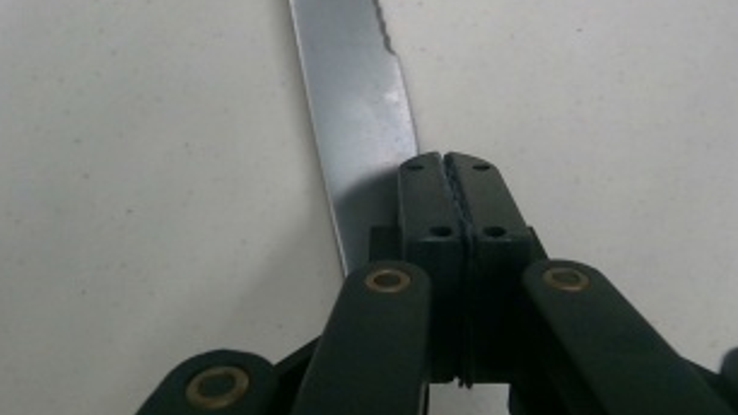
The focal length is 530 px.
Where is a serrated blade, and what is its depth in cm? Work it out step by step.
Location: (362, 124)
Endpoints: (310, 102), (403, 84)
Span in pixels = √((403 - 310)² + (102 - 84)²) = 95 px
Physical span ≈ 2.0 cm
Depth = focal length · physical span / span in pixels = 530 · 2.0 / 95 = 11.2 cm
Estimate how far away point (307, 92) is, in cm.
10.9
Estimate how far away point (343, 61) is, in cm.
11.2
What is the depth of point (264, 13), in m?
0.108
